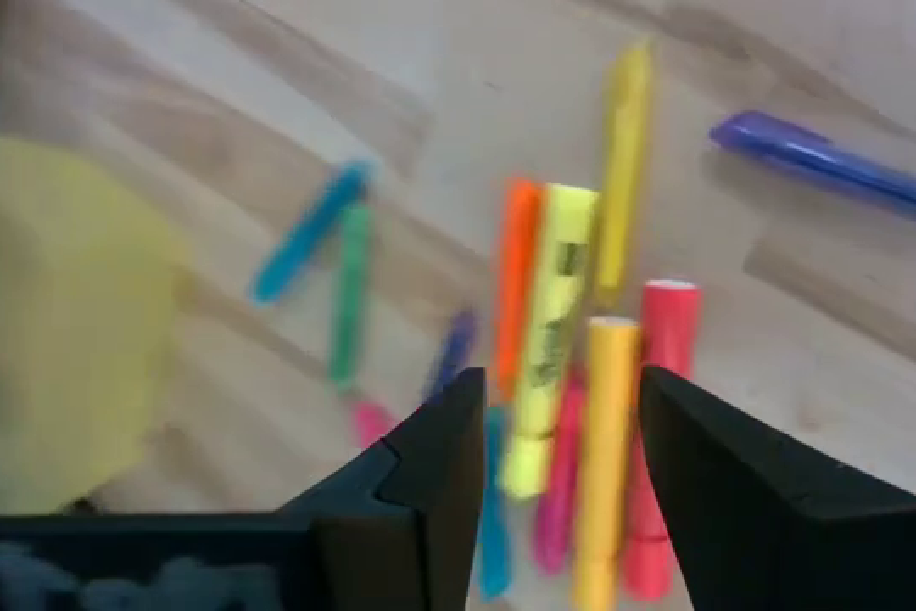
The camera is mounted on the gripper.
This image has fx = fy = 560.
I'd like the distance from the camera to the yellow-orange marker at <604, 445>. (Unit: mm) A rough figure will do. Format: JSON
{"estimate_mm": 201}
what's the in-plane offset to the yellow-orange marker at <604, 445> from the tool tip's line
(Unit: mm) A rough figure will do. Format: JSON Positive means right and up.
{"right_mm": 20, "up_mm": -63}
